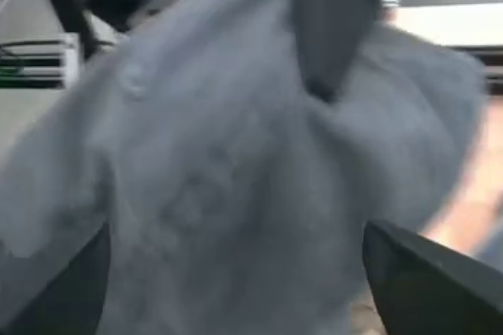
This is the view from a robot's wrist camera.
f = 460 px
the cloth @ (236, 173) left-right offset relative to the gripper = 0.1 cm right.
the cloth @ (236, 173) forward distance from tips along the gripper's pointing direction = 1.5 cm.
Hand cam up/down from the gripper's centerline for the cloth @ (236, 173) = Up.
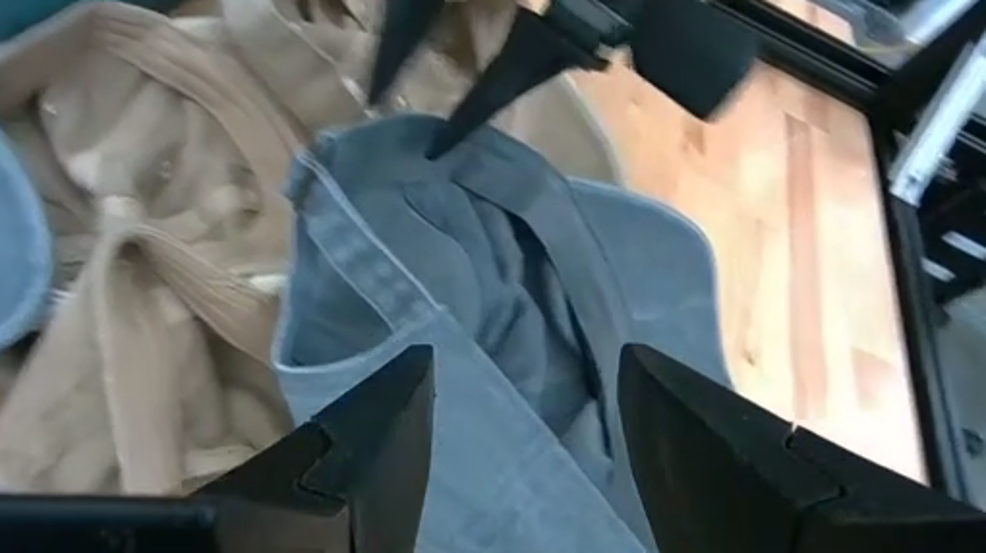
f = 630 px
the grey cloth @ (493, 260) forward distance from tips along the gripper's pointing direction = 15.7 cm.
